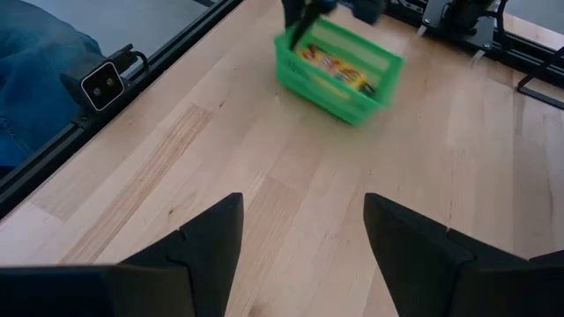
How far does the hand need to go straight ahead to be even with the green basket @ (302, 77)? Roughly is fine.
The approach depth from the fingertips to the green basket is about 0.27 meters.
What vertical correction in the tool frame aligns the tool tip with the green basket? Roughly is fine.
In the gripper frame, the green basket's up/down displacement from the approach line is 0.02 meters up.
